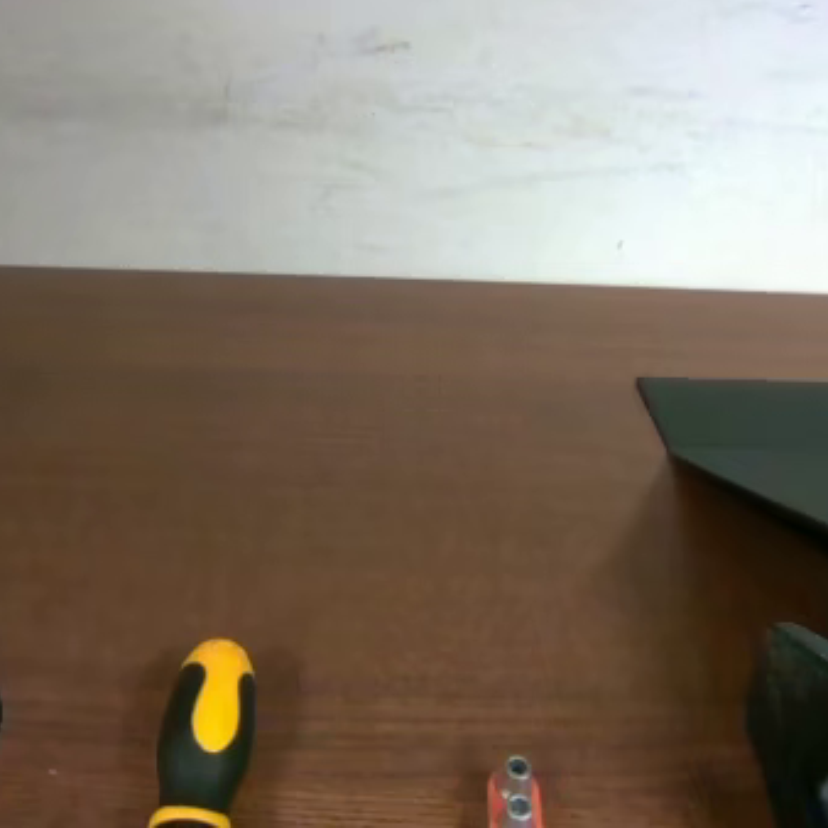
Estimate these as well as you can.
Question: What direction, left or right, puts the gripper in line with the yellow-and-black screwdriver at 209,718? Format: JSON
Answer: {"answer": "left"}

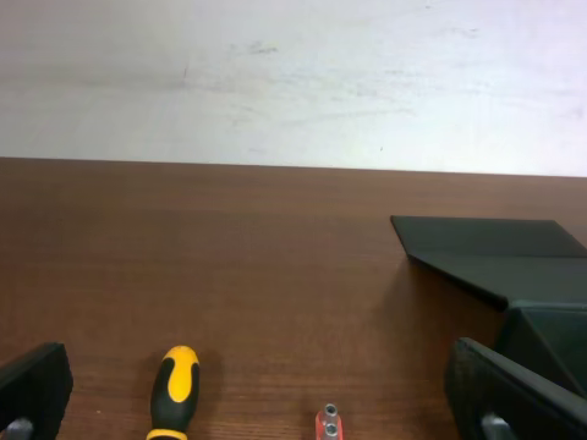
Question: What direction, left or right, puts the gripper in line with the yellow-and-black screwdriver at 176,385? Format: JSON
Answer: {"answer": "left"}

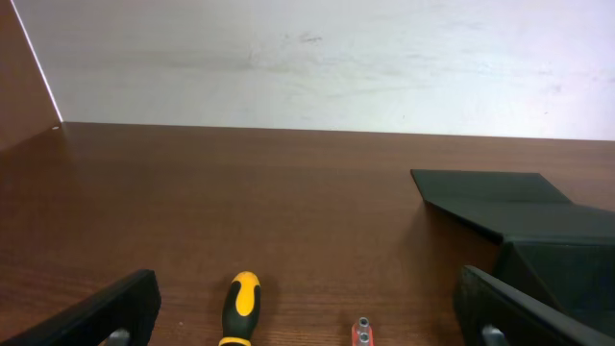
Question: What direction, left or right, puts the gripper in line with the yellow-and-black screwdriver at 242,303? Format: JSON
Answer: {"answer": "left"}

